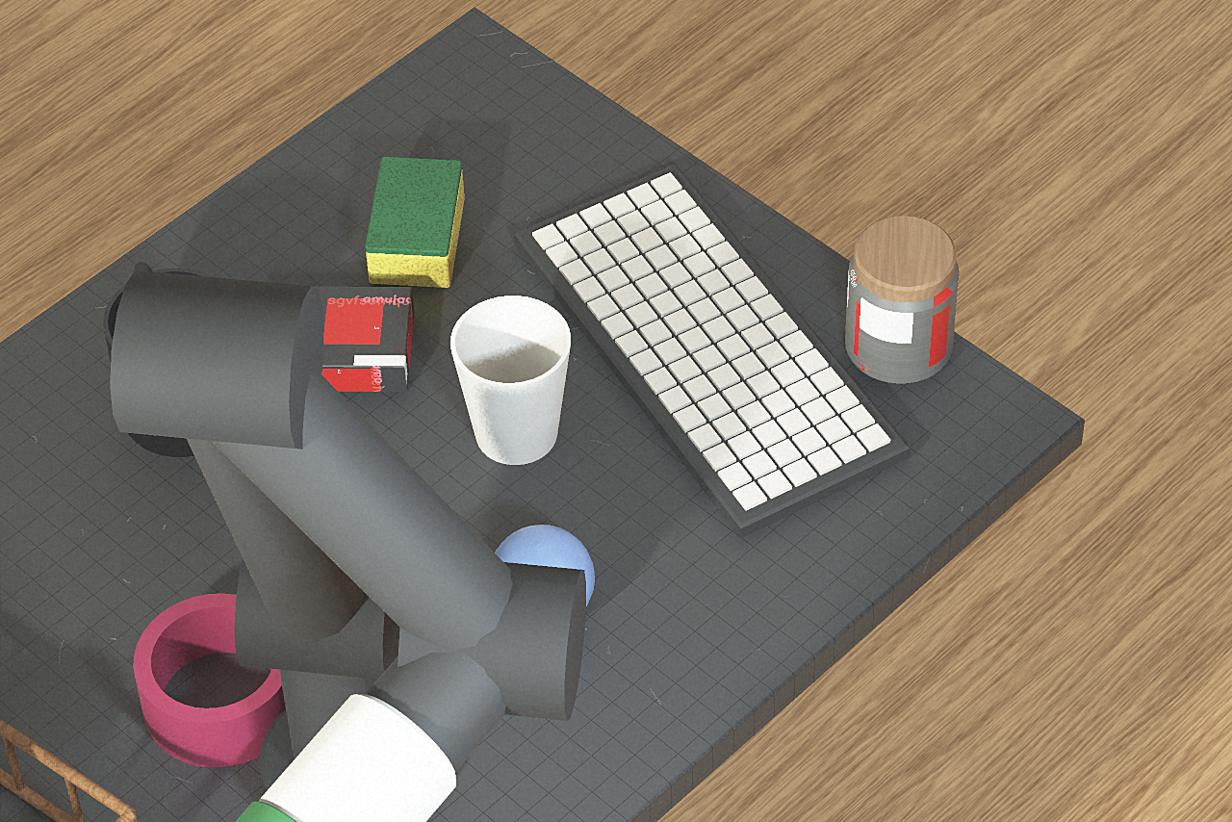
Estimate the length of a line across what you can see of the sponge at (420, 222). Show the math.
Real size ≈ 6.2 cm
Endpoints: (371, 215), (459, 229)
Size in pixels = sqrt((459 - 371)^2 + (229 - 215)^2) = 89 px
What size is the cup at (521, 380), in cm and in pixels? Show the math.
Real size ≈ 10.9 cm
Endpoints: (498, 297), (542, 456)
Size in pixels = sqrt((542 - 498)^2 + (456 - 297)^2) = 165 px
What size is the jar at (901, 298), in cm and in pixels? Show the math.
Real size ≈ 11.2 cm
Endpoints: (894, 382), (908, 217)
Size in pixels = sqrt((908 - 894)^2 + (382 - 217)^2) = 166 px
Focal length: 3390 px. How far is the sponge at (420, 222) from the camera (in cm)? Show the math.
Depth = focal length * real size / size in pixels = 3390 * 6.2 / 89 = 236.2 cm
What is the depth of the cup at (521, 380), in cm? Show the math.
Depth = focal length * real size / size in pixels = 3390 * 10.9 / 165 = 223.9 cm
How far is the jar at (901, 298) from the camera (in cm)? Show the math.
Depth = focal length * real size / size in pixels = 3390 * 11.2 / 166 = 228.7 cm
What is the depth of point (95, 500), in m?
2.219
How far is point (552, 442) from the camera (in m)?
2.235
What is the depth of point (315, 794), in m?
1.656
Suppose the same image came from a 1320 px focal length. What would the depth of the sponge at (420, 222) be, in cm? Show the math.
Depth = focal length * real size / size in pixels = 1320 * 6.2 / 89 = 92.0 cm
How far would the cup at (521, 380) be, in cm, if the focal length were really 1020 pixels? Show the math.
Depth = focal length * real size / size in pixels = 1020 * 10.9 / 165 = 67.4 cm
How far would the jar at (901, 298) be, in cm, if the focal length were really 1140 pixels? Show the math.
Depth = focal length * real size / size in pixels = 1140 * 11.2 / 166 = 76.9 cm
